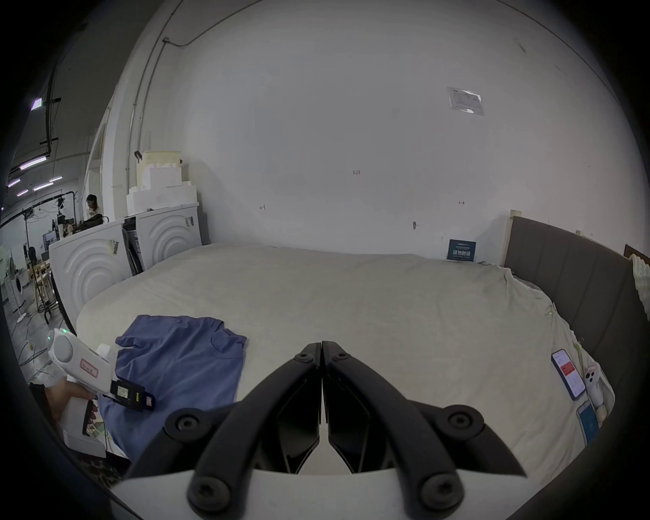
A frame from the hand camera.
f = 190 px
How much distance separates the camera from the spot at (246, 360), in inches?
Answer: roughly 14.0 inches
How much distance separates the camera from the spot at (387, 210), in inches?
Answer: roughly 40.3 inches
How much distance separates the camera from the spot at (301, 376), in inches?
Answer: roughly 2.8 inches
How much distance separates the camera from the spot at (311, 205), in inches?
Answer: roughly 45.2 inches
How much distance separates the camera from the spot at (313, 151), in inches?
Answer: roughly 40.8 inches
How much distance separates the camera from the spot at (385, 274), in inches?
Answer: roughly 30.5 inches
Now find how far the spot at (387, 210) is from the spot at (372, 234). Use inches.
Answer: roughly 6.5 inches
